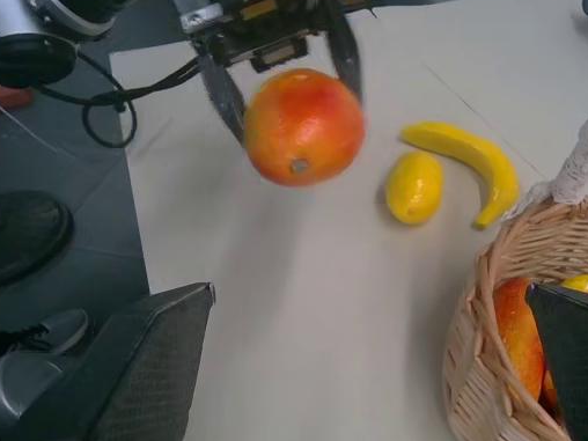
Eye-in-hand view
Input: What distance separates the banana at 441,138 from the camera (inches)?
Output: approx. 18.0 inches
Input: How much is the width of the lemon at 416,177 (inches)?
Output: approx. 1.9 inches
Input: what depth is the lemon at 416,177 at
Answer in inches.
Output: approx. 15.6 inches
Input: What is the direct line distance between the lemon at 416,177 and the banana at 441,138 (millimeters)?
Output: approx. 86 millimeters
